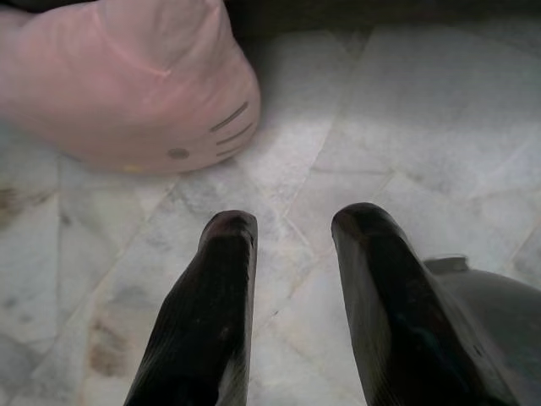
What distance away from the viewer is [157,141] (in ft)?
1.613

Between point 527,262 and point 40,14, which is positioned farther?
point 527,262

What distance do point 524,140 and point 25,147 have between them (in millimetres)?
1021

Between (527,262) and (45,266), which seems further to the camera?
(45,266)

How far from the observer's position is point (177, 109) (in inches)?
17.43

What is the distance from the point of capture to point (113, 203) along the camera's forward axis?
0.709 meters

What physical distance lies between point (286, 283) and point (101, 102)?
1.380 ft

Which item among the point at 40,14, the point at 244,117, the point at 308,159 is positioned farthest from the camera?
the point at 308,159

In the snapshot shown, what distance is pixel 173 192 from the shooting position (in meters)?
0.676

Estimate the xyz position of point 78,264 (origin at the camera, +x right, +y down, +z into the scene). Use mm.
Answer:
(-420, 132, 730)

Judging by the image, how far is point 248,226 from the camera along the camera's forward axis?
0.272 feet

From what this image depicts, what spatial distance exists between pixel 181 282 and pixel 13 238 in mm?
918

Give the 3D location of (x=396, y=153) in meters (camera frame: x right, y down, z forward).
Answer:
(0.217, -0.087, 0.612)

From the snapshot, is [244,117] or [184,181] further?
[184,181]

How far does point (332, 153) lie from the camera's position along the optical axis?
62.9 cm

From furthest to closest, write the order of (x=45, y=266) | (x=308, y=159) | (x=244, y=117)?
(x=45, y=266)
(x=308, y=159)
(x=244, y=117)

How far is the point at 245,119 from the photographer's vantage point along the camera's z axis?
1.744 feet

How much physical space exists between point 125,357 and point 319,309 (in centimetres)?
40.7

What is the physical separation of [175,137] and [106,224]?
0.333 metres

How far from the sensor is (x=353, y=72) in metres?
0.627

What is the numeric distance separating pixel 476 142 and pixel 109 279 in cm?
74.5

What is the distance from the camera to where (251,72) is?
494mm

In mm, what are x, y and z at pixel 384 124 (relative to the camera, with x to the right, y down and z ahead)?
(196, -139, 616)
